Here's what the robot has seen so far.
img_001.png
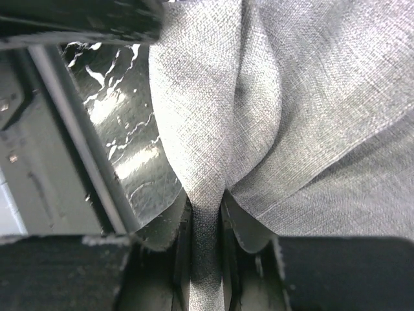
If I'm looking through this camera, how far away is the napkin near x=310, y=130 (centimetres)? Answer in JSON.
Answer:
{"result_cm": 11.5}
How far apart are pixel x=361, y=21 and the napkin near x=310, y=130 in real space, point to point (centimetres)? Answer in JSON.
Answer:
{"result_cm": 4.7}
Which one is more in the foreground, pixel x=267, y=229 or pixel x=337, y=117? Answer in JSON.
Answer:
{"result": "pixel x=267, y=229"}
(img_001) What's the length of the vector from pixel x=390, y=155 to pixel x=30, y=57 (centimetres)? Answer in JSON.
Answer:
{"result_cm": 28.5}
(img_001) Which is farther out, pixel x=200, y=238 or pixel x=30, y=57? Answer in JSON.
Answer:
{"result": "pixel x=30, y=57"}
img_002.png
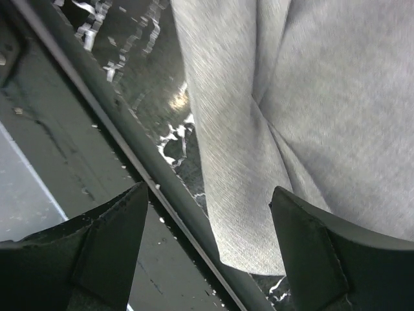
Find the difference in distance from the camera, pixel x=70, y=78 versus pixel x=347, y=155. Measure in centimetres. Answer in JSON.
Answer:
{"result_cm": 8.5}
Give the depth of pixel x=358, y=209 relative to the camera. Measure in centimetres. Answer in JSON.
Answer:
{"result_cm": 17.1}
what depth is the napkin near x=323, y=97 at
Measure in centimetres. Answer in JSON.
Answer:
{"result_cm": 16.0}
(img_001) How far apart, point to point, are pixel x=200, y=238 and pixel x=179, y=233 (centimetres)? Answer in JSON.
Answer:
{"result_cm": 3.4}
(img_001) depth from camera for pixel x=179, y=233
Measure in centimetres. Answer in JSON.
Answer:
{"result_cm": 8.1}
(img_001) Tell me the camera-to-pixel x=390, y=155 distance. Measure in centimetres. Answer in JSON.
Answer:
{"result_cm": 10.6}
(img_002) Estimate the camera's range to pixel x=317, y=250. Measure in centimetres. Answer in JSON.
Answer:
{"result_cm": 8.5}
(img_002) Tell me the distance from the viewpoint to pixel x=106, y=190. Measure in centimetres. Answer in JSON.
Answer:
{"result_cm": 26.0}
